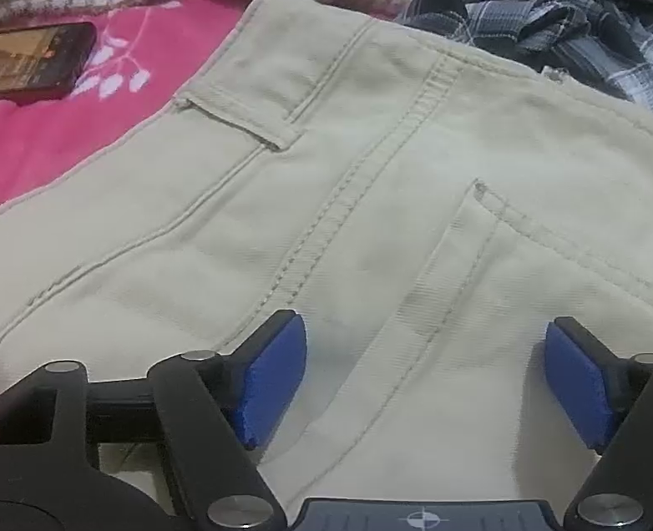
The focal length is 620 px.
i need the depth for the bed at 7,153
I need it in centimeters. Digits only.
25.4
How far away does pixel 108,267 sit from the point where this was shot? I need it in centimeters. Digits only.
15.6
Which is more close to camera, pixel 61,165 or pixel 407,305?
pixel 407,305
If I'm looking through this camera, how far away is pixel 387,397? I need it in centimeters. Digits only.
14.4
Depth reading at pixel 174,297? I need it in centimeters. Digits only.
15.4
